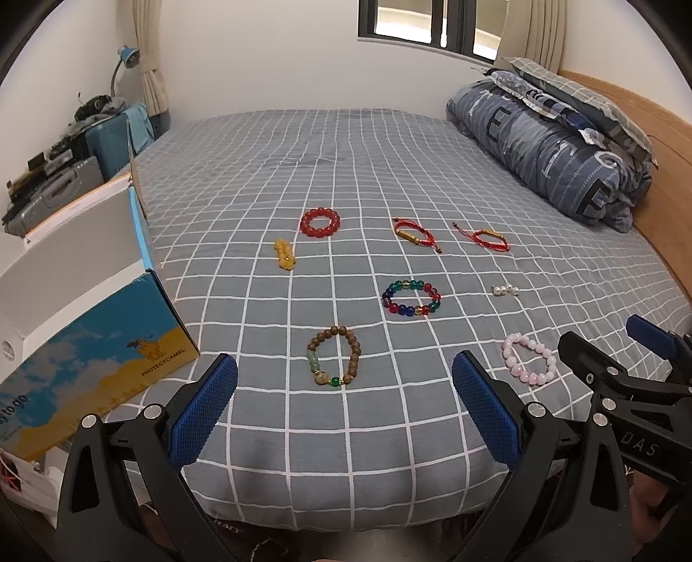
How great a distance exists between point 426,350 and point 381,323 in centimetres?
5.5

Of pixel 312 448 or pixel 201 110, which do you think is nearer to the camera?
pixel 312 448

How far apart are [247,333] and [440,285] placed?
0.234 meters

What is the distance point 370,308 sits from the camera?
0.290 meters

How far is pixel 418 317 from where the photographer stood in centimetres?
28.3

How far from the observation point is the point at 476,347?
0.252 m

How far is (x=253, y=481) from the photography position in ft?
0.508

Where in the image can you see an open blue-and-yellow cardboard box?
(100, 359)

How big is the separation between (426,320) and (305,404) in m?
0.154

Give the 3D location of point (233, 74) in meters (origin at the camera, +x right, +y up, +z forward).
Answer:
(-0.519, 0.978, 0.870)

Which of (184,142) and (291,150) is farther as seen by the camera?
(184,142)

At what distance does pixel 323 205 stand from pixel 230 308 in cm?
27.0

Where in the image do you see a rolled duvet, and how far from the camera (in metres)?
[549, 147], 0.528 metres

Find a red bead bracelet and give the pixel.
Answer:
[320, 221]

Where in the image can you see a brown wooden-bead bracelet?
(334, 361)

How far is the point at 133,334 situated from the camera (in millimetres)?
163

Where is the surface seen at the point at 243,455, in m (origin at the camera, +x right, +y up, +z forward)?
(-0.081, -0.136, 0.169)

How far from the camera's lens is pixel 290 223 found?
0.415m

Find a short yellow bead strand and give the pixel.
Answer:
(284,254)

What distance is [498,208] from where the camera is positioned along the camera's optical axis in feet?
1.686

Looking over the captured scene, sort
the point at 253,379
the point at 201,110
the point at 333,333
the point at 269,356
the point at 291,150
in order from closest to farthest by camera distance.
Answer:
the point at 253,379 → the point at 269,356 → the point at 333,333 → the point at 291,150 → the point at 201,110

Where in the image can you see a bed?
(346, 164)

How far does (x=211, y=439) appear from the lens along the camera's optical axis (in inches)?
6.84
